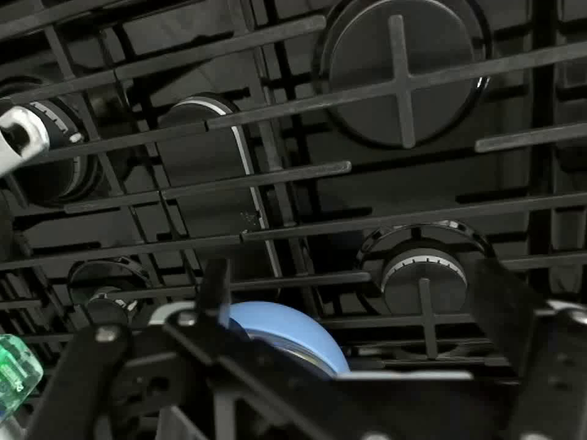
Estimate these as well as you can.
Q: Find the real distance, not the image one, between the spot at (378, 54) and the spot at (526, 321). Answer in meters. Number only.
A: 0.232
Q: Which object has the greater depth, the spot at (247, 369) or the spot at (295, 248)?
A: spot at (295, 248)
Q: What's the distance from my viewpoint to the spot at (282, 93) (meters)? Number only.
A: 0.366
